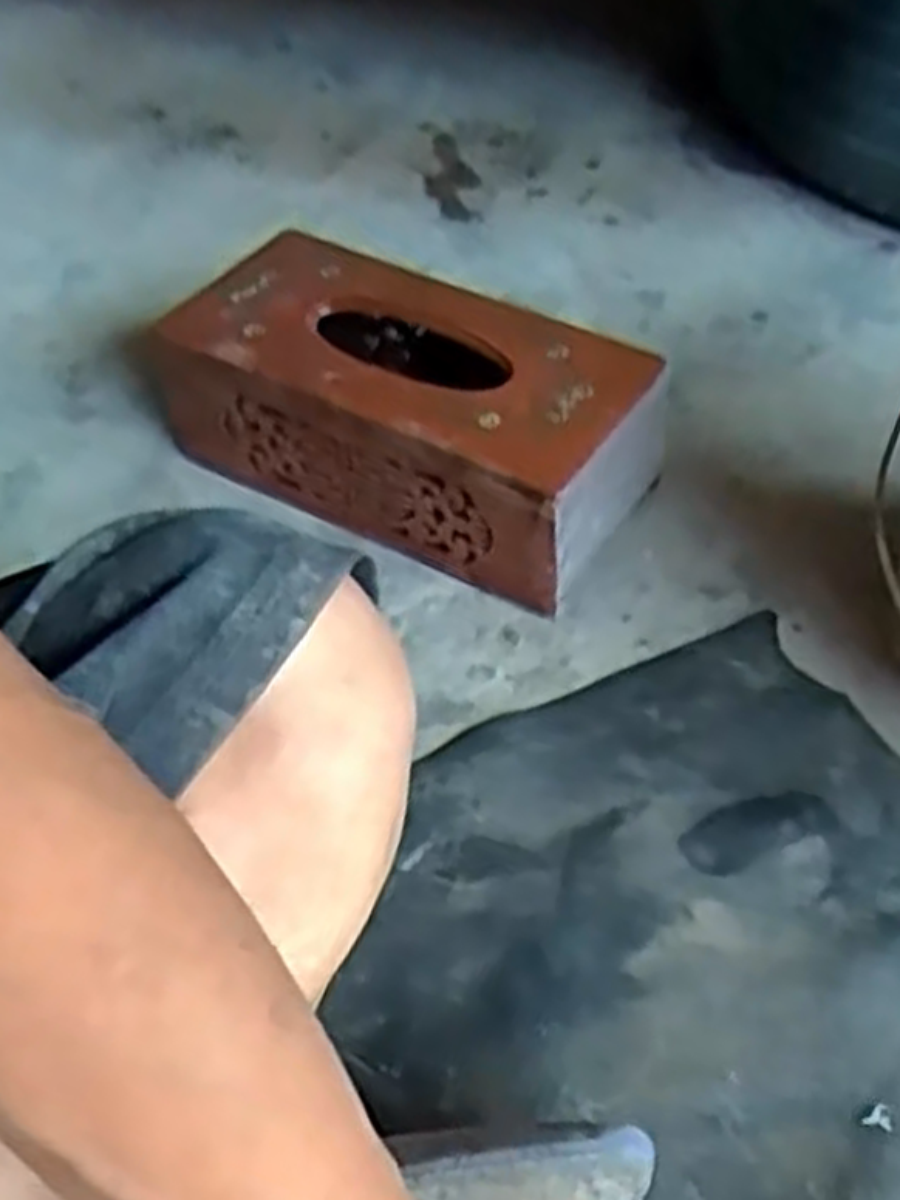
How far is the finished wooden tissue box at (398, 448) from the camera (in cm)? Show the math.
Edge pixels: (169, 309), (633, 508)
Physical span ≈ 28.6 cm
Span in the image = √((633 - 169)² + (508 - 309)²) = 505 px
Focal length ≈ 1200 px
Distance = focal length × physical span / span in the image = 1200 × 28.6 / 505 = 68.0 cm
